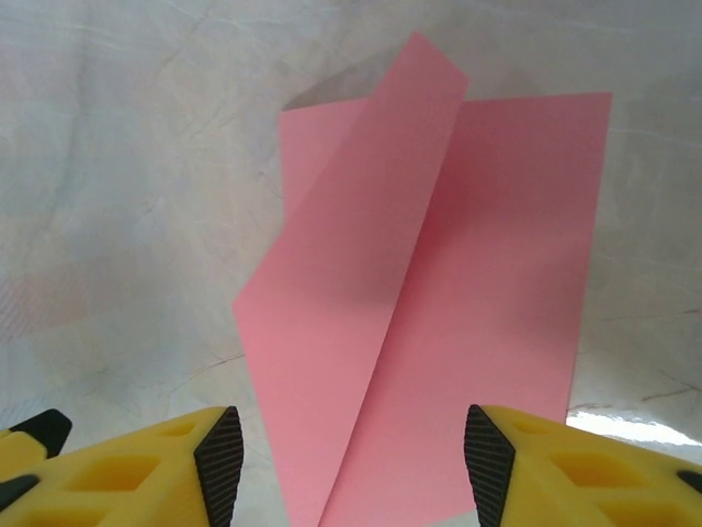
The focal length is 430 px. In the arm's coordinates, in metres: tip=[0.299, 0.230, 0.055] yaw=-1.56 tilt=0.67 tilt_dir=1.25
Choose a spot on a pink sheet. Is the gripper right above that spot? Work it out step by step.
Pink sheet: at (439, 286)
Going straight down, the gripper lands at: (441, 352)
Gap right in the picture: about -0.002 m
Gap up in the picture: about 0.020 m
Picture right, in the arm's axes = (cos(yaw), sin(yaw)) = (cos(-1.56), sin(-1.56)) = (0.011, -1.000)
Picture up, in the arm's axes = (-sin(yaw), cos(yaw)) = (1.000, 0.011)
Move = gap right * picture right + gap up * picture up = -0.002 * (0.011, -1.000) + 0.020 * (1.000, 0.011) = (0.020, 0.002) m
Target = tip + move = (0.299, 0.230) + (0.020, 0.002) = (0.319, 0.232) m
Distance to move = sqrt(0.020^2 + 0.002^2) = 0.02010 m
Lined up (within 0.02 m)? 0.02010 >= 0.02, so no
